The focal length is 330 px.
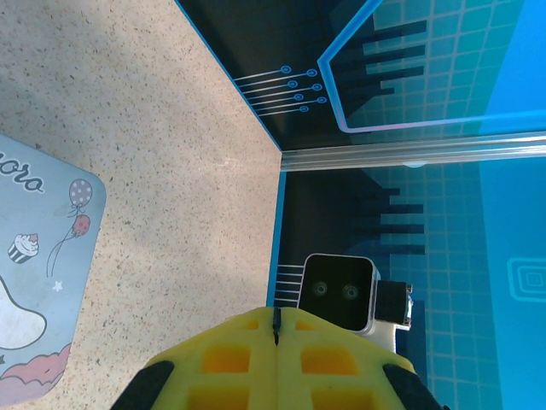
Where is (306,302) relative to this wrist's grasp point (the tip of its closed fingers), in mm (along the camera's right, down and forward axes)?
(19, 24, 103)

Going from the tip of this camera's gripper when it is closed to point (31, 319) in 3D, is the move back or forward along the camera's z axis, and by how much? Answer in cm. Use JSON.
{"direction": "forward", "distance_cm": 8.0}

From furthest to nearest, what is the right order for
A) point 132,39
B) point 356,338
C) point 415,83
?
point 415,83
point 132,39
point 356,338

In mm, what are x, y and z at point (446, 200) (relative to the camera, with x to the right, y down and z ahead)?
(355, -9, 675)

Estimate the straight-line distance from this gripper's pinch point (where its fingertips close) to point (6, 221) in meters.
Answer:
0.153

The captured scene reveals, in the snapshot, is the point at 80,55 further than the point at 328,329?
Yes

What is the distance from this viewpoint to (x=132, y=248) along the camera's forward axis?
1.117 feet

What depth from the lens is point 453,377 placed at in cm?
57.1

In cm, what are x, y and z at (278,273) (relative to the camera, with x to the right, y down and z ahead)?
(1.3, 15.6, 75.0)

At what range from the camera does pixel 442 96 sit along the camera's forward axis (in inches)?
22.56

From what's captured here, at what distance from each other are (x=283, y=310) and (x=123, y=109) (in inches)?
12.38

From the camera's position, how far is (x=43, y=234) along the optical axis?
0.180 m

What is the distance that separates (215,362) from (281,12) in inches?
18.78

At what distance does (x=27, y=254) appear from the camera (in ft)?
0.565

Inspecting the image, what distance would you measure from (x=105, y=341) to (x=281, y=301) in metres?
0.460

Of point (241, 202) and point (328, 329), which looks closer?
point (328, 329)

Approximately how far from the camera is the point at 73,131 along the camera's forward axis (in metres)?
0.280

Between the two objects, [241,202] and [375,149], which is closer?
[241,202]

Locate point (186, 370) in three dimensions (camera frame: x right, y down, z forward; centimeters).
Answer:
(-1.6, 3.0, 6.0)

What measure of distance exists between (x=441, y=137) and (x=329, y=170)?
0.810 feet

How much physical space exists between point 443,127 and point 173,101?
52.3 centimetres

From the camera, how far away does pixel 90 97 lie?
297mm

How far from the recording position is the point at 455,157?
68.7 centimetres

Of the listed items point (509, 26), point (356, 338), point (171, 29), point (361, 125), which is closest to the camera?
point (356, 338)

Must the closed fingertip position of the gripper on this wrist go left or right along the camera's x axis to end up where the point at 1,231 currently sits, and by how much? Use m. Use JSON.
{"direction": "left", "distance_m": 0.134}

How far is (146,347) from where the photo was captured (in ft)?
1.161

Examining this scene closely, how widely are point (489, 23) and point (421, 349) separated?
20.95 inches
